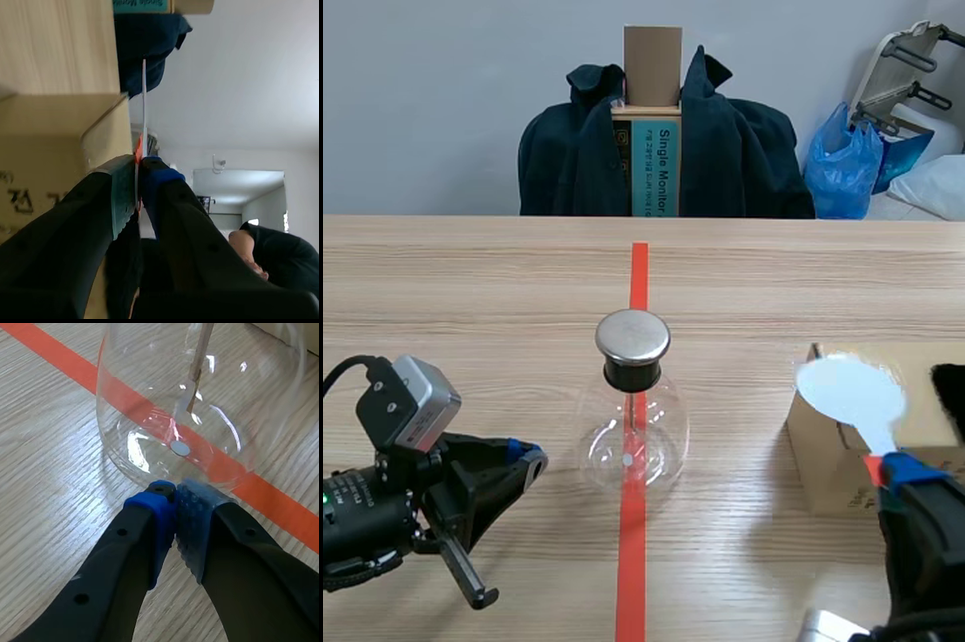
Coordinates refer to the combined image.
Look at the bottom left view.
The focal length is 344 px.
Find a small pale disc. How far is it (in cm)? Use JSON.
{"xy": [181, 448], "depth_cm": 22.0}
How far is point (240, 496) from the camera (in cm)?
19.3
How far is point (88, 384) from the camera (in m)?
0.222
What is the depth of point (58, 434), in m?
0.198
